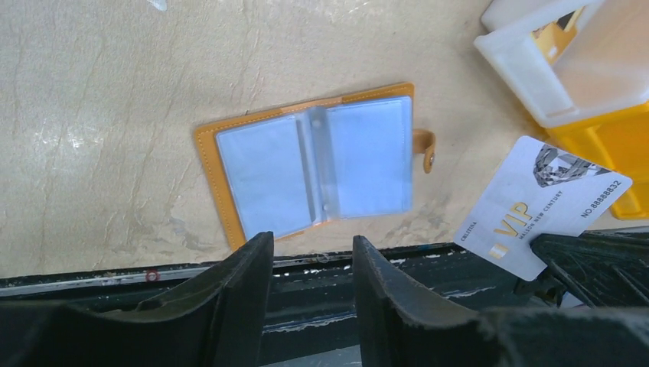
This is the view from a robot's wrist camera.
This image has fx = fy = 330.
[INFO] the card holder near (307, 162) axial distance ahead of gripper: 9 centimeters.
